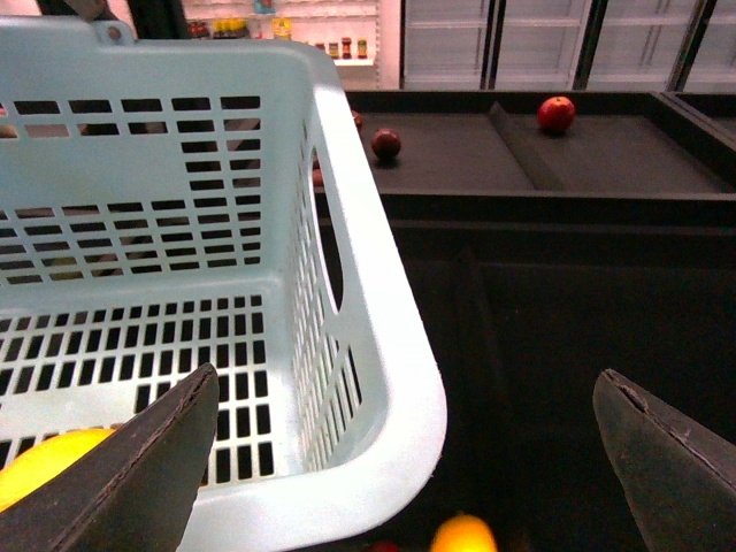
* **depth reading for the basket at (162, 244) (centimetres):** 34.9
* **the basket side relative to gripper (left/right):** left
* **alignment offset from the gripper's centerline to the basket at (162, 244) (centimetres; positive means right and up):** (-16.6, -8.0)
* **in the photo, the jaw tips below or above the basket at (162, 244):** below
